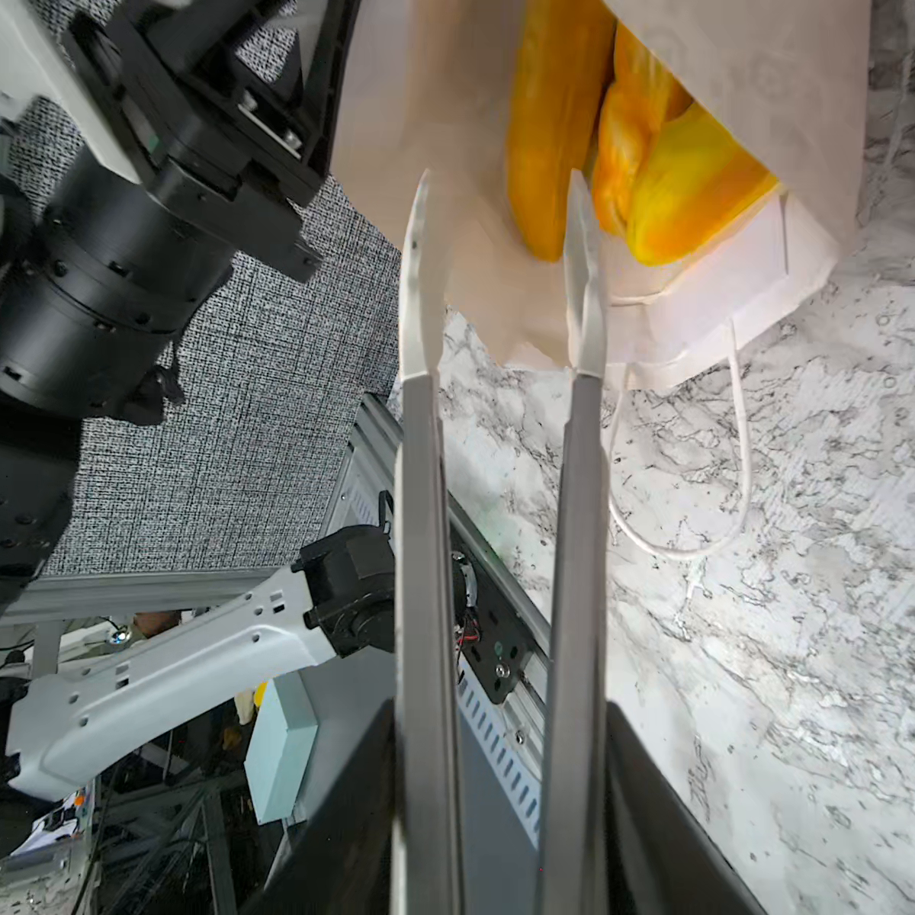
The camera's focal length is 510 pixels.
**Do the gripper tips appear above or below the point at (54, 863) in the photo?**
The gripper tips appear above the point at (54, 863) in the photo.

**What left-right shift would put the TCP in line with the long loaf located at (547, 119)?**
It comes to 2.4 cm right.

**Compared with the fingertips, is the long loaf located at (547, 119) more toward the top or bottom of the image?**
The long loaf located at (547, 119) is closer to the top edge than the fingertips.

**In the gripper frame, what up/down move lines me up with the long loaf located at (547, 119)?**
Go 10.6 cm up.

